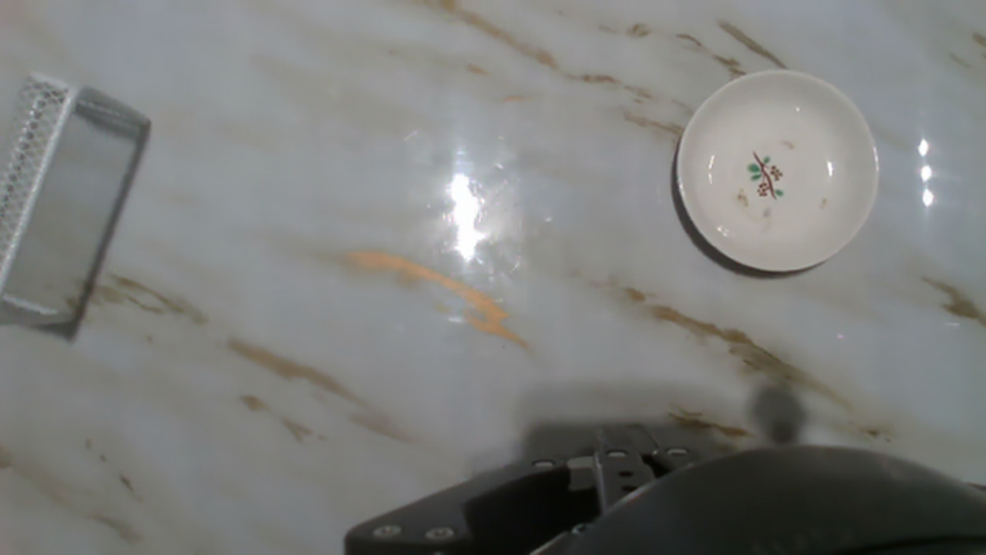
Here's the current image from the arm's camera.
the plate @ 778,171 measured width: 4 inches
